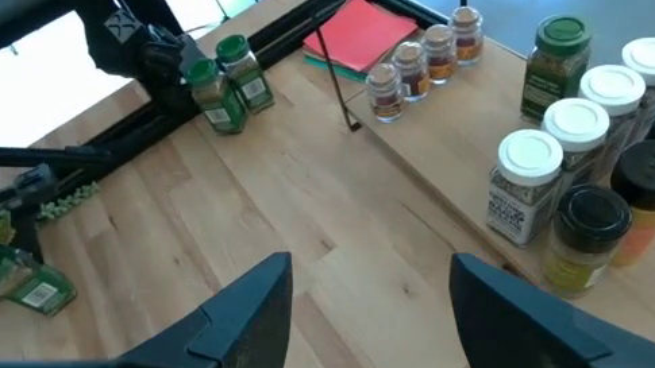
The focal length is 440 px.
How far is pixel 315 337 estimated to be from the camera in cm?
43.7

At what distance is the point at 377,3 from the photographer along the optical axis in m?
0.730

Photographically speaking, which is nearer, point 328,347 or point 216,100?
point 328,347

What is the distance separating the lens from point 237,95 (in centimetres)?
61.9

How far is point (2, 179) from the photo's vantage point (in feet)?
2.322

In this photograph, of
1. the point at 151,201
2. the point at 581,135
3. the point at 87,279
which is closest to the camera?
the point at 581,135

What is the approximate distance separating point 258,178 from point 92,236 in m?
0.244

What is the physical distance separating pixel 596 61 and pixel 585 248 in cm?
160.9

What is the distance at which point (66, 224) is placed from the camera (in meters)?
0.622

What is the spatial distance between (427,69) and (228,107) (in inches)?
10.62

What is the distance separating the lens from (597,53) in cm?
161.1

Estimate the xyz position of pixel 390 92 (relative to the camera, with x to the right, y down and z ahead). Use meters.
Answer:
(0.071, -0.103, 0.494)

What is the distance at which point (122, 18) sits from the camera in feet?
1.854

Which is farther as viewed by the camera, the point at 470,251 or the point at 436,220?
the point at 436,220

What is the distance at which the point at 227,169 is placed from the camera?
0.606 meters

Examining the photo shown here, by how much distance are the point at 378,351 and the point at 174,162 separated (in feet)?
1.319

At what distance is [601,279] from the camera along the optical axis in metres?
0.358

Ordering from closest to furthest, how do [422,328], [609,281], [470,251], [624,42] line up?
1. [609,281]
2. [422,328]
3. [470,251]
4. [624,42]

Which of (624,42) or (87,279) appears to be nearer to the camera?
(87,279)

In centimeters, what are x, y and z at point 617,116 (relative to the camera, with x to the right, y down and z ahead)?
(22.7, -5.3, 33.8)

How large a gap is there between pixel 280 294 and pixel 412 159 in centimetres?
40.8

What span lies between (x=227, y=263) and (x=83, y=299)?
0.632ft

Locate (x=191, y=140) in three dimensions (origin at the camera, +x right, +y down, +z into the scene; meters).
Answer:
(-0.204, -0.064, 0.658)
